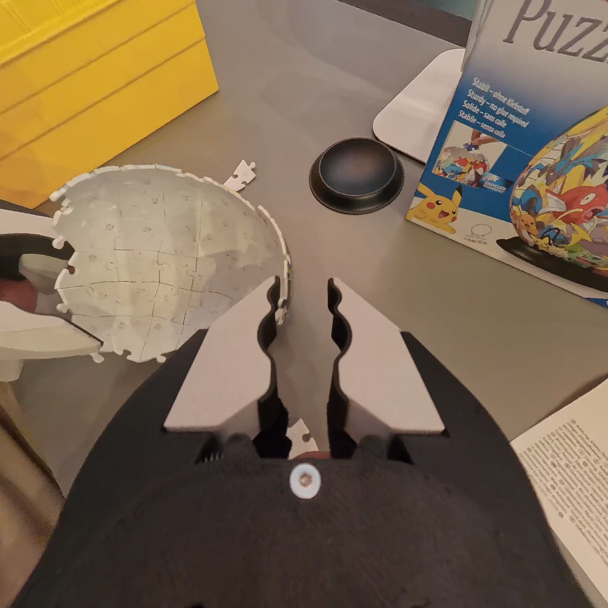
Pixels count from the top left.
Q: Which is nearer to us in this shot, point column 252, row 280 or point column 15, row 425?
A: Point column 252, row 280
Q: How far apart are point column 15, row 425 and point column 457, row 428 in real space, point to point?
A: 35.0 cm
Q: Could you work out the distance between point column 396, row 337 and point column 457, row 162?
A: 14.0 cm
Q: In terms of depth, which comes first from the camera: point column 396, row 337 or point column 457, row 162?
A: Point column 396, row 337
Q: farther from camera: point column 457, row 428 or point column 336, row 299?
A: Point column 336, row 299
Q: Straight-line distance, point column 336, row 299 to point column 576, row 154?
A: 14.0 cm
